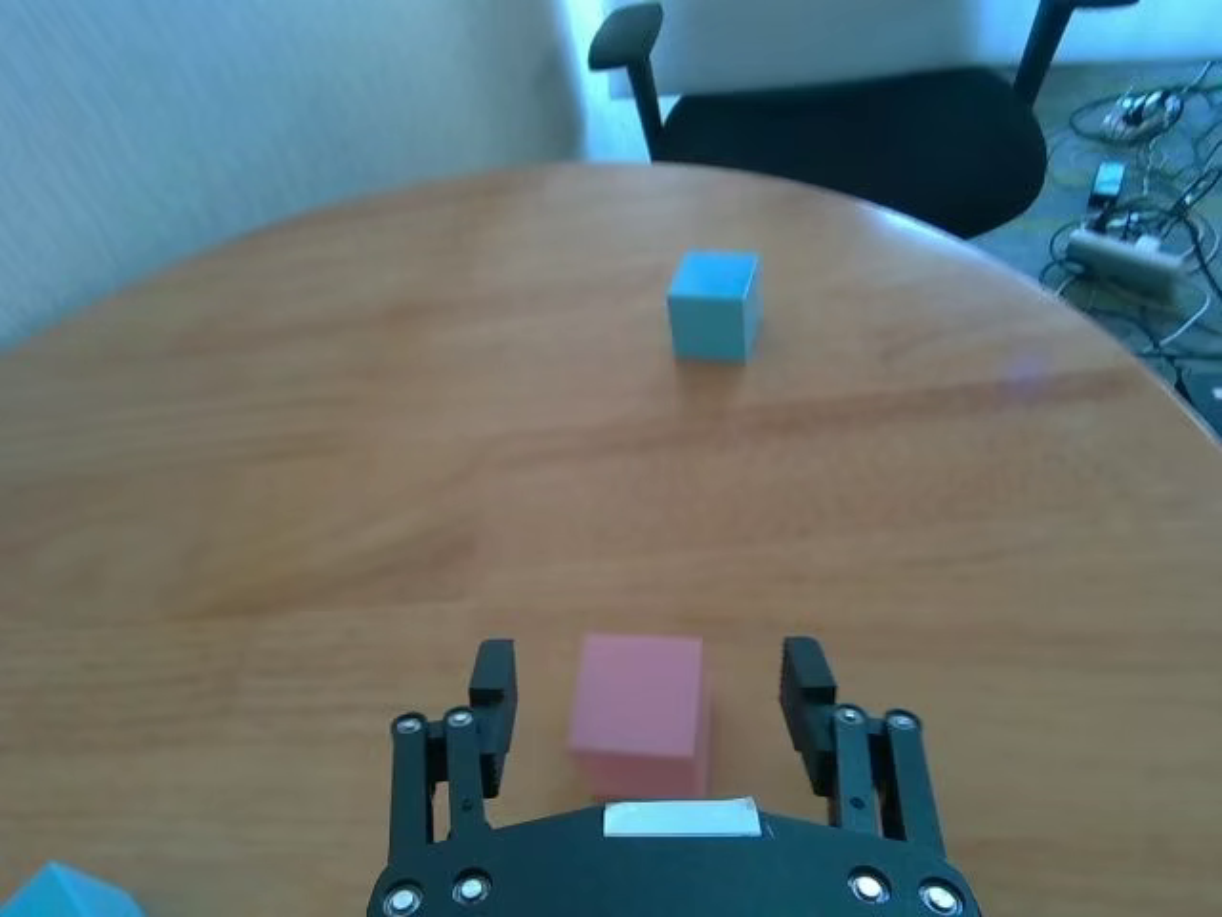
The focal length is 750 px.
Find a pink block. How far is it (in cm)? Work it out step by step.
Position in the image: (640, 709)
Opposite edges: (572, 714), (707, 718)
Size in the image = sqrt((707 - 572)^2 + (718 - 714)^2) = 135 px
Physical size: about 3.2 cm
Distance = focal length * physical size / size in the image = 750 * 3.2 / 135 = 17.8 cm
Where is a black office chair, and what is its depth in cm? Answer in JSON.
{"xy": [841, 113], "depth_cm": 114.3}
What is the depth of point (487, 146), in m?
0.948
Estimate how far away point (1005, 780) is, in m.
0.179
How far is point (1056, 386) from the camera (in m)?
0.260
